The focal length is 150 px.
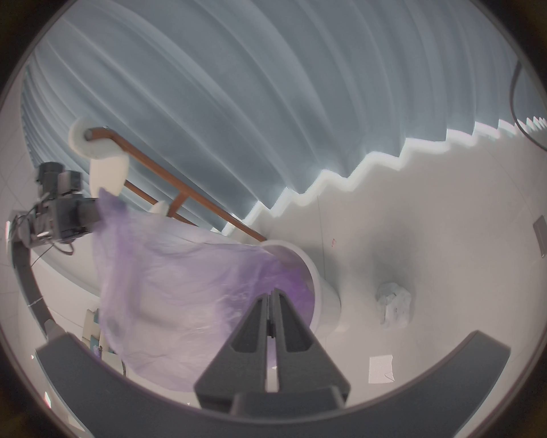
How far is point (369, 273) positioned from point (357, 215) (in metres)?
0.192

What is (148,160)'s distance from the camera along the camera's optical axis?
33.6 centimetres

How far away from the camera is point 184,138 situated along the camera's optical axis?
0.502m

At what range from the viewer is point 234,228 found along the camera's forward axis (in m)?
0.781

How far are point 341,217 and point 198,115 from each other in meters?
0.610

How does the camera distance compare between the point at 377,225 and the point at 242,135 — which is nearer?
the point at 377,225

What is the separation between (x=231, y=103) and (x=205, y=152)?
9.40 inches

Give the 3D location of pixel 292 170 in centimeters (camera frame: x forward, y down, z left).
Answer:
(56.2, -19.8, -7.8)

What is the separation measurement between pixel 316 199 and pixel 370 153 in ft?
1.008

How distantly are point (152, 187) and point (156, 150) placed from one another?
21.8cm

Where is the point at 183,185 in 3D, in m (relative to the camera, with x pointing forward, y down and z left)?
(0.408, -0.107, 0.277)

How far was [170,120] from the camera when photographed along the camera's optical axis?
0.444 meters

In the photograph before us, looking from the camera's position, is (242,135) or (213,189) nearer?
(242,135)

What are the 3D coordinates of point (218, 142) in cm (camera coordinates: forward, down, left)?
(48.6, -28.6, 19.9)

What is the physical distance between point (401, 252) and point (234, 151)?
2.099ft

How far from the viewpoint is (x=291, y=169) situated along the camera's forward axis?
55.9 cm

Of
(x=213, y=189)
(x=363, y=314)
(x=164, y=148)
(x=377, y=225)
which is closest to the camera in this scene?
(x=363, y=314)

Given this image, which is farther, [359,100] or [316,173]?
[316,173]

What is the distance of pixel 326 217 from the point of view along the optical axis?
1.709 ft

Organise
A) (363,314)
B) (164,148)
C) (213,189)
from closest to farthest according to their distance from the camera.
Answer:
(363,314)
(164,148)
(213,189)

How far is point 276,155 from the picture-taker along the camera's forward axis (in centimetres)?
50.6

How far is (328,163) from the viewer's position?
0.555 meters

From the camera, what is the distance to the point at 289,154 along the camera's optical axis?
51.9cm
